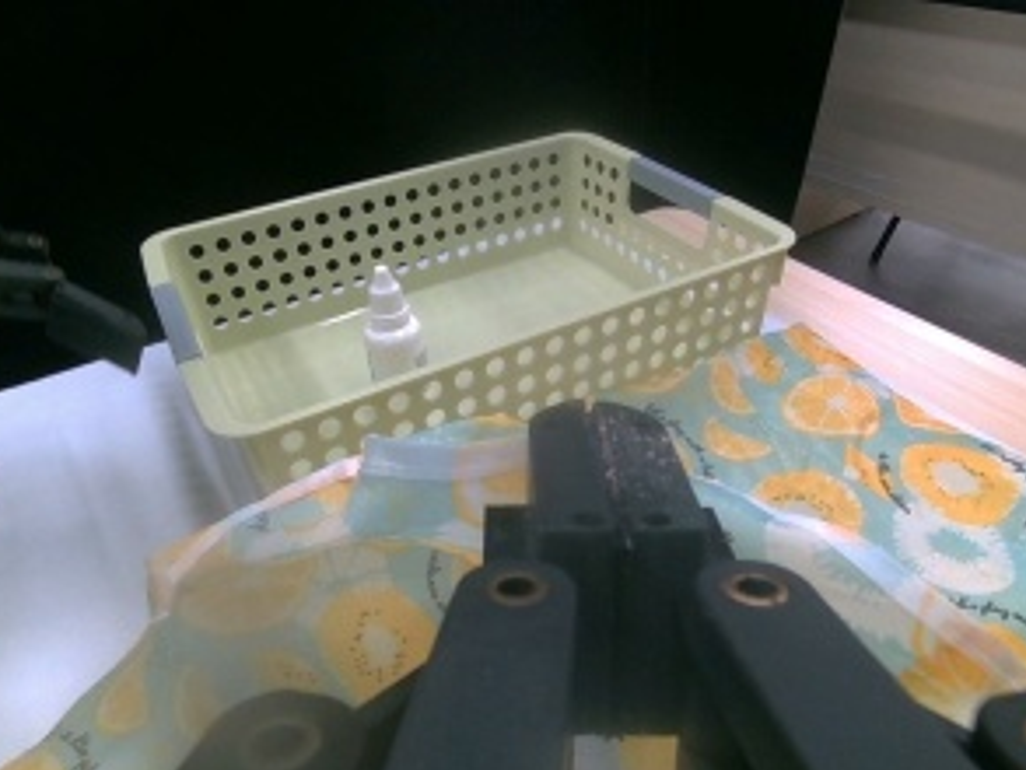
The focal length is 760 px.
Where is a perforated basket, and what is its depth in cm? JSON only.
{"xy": [481, 372], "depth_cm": 32.3}
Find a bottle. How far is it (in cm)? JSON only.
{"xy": [393, 323], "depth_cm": 38.1}
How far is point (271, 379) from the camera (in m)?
0.447
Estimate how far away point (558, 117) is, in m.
1.117
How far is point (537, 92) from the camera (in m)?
1.077
